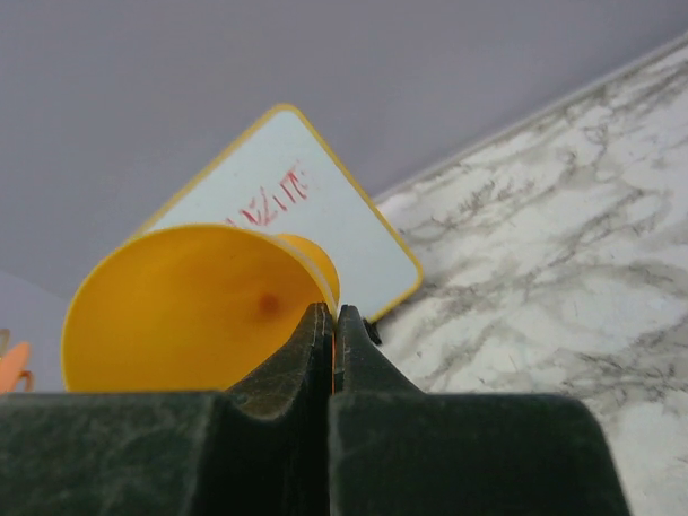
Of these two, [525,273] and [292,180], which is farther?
[292,180]

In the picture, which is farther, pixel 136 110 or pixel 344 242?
pixel 136 110

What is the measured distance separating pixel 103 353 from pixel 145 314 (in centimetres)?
2.1

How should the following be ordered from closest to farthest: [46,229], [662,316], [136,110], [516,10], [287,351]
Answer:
[287,351] → [662,316] → [516,10] → [136,110] → [46,229]

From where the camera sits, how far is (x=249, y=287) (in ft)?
0.63

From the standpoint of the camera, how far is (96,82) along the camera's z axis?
0.57 metres

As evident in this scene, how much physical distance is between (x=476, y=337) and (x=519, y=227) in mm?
149

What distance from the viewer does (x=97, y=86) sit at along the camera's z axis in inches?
22.66

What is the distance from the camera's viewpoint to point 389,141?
0.66m

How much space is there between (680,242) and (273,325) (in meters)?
0.42

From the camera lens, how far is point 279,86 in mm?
586

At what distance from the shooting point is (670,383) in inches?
14.15

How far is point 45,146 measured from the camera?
63.9 centimetres

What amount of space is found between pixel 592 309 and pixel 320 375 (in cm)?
42.2

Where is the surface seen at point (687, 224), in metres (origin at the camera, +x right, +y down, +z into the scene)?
(0.335, -0.033, 0.420)

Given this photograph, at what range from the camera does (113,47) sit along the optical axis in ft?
1.77

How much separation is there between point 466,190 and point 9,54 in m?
0.60

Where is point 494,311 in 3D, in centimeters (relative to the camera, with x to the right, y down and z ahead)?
(16.8, 5.9, 49.2)

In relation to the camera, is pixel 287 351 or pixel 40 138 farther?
pixel 40 138

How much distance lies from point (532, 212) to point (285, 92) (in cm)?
35.5

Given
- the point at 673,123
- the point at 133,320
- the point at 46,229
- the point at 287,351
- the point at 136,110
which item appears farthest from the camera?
the point at 46,229

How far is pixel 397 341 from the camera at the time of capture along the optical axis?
548 mm

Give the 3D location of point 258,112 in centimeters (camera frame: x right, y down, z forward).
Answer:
(-11.8, -20.1, 61.3)
